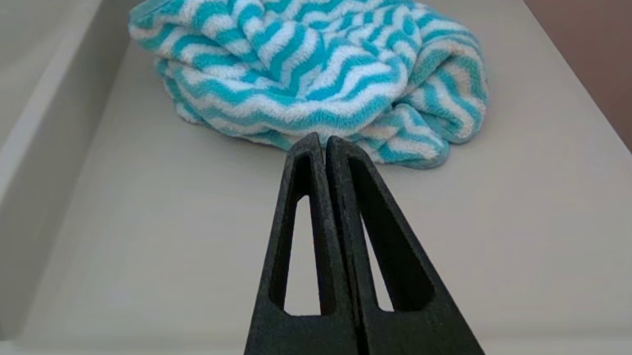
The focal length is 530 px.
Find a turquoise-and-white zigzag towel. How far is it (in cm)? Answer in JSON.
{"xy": [301, 51], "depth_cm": 30.7}
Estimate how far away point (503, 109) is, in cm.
38.6
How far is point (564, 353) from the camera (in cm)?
25.7
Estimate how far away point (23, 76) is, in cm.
47.2
